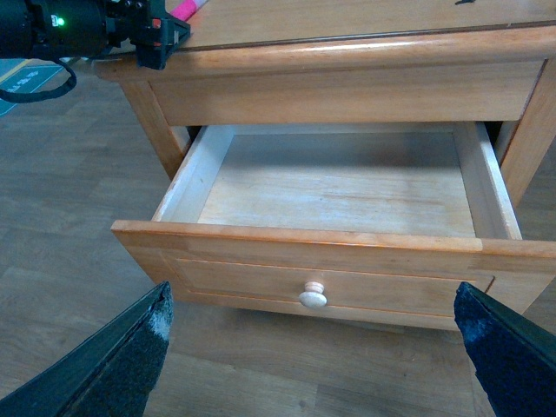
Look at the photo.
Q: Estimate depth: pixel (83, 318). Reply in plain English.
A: Roughly 0.736 m.
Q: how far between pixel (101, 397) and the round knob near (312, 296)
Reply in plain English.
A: 0.261 m
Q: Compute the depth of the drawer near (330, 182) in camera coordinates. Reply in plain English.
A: 0.459 m from the camera.
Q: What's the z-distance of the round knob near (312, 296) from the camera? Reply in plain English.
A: The round knob near (312, 296) sits about 0.317 m away.
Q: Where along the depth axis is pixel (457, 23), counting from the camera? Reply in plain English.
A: About 0.282 m from the camera.
